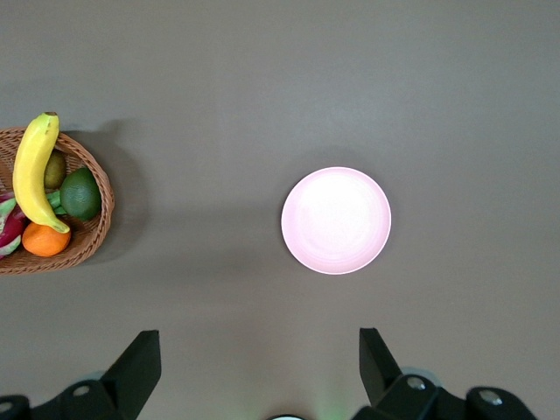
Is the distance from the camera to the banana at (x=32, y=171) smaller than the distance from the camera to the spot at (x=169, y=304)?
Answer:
yes
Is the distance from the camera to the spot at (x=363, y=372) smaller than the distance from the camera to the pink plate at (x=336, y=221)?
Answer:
yes
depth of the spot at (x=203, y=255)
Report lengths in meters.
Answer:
From the viewpoint of this photo, the spot at (x=203, y=255) is 0.647 meters away.
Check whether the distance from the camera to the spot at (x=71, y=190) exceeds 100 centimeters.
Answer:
no
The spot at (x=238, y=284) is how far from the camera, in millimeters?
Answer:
Relative to the camera, the spot at (x=238, y=284) sits at a depth of 655 millimeters.
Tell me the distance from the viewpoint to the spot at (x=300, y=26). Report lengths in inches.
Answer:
The spot at (x=300, y=26) lies at roughly 22.7 inches from the camera.
